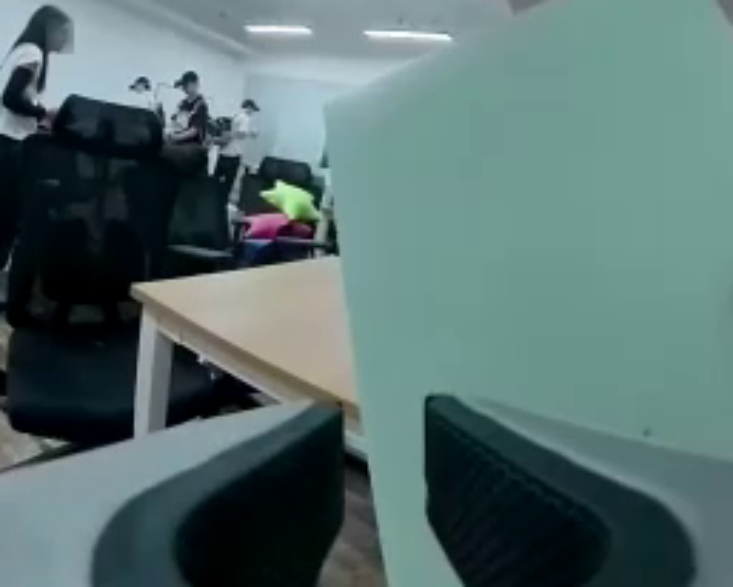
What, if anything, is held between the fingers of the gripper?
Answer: The gripper does not appear to be holding anything between its fingers.
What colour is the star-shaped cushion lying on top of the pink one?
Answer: The star-shaped cushion on top is bright lime green.
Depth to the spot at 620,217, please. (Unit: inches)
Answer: Roughly 6.4 inches.
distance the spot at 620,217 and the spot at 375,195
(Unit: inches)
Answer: Roughly 4.8 inches.
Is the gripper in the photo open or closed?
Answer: The gripper is open, with a visible gap between its two fingers.
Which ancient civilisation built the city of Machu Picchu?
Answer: Machu Picchu was built by the Inca civilisation.
